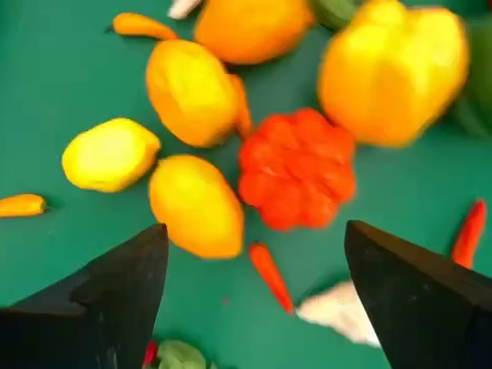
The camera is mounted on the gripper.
width of the orange ribbed pepper at (x=298, y=166) more than 20 centimetres? True or false? Answer: false
From the camera's view, does the lemon at (x=196, y=203) sit to the right or to the left of the orange ribbed pepper at (x=298, y=166)? Answer: left
Quick check: is the lemon at (x=196, y=203) too wide for fingers that open to 4.6 centimetres? True or false? Answer: true
